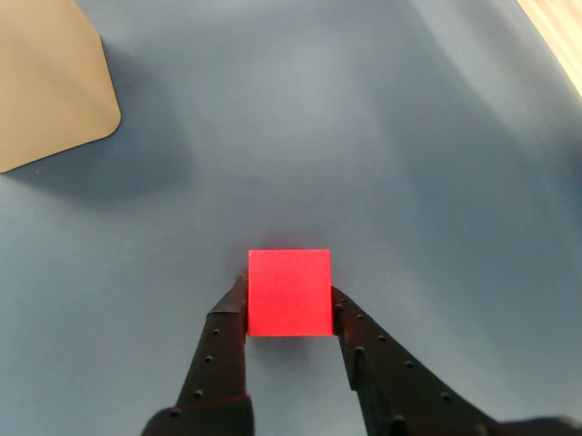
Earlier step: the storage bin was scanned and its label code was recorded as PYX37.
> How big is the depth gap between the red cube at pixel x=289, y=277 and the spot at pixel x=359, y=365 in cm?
approx. 3.5 centimeters
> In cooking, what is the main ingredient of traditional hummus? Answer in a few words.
Chickpeas
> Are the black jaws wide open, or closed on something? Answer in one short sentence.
The jaws are closed on a small red block.
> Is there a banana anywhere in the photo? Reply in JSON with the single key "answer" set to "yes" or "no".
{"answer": "no"}
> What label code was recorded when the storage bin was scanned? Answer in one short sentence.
The recorded label code was PYX37.
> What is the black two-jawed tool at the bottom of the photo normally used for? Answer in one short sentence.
It is used for grasping and holding objects.
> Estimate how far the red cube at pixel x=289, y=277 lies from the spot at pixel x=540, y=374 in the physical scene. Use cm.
approx. 13.7 centimeters
